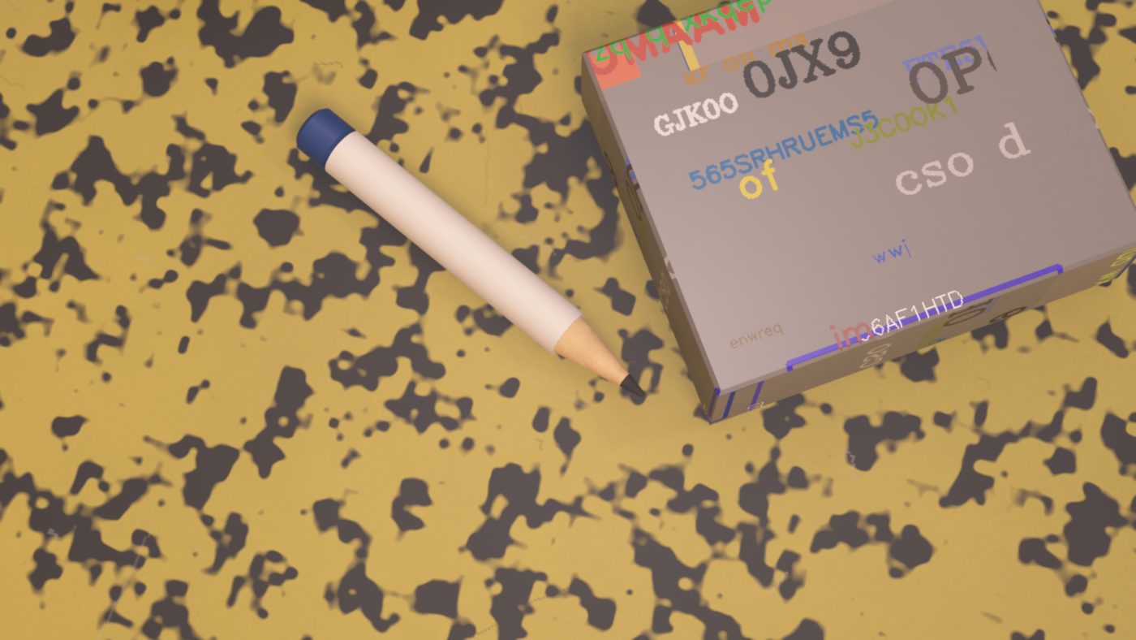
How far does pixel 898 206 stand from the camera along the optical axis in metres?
0.38

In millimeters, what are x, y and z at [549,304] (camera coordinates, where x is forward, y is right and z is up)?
(391, -4, 3)

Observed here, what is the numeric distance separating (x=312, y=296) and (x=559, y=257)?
51 mm

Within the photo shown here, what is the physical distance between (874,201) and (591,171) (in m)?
0.06

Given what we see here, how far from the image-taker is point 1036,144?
383 mm

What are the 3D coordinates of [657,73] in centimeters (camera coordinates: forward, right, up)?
(38.7, 1.7, 4.8)

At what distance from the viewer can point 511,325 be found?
1.314 ft

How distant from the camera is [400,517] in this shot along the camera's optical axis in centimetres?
39.0

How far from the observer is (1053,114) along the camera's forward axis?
1.262 ft

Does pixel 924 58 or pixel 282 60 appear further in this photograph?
pixel 282 60

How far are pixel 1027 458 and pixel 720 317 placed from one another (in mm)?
71

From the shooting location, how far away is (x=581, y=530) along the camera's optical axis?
0.39 meters

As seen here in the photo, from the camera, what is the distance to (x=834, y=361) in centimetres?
37.9

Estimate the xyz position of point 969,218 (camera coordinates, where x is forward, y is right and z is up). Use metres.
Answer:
(0.379, 0.076, 0.019)

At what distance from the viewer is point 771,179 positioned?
0.38 metres

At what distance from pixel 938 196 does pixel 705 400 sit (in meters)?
0.06

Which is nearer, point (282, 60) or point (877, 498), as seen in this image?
point (877, 498)

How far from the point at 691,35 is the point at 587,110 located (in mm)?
31

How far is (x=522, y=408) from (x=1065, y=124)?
12.0cm

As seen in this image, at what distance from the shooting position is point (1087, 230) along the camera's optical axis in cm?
37.8
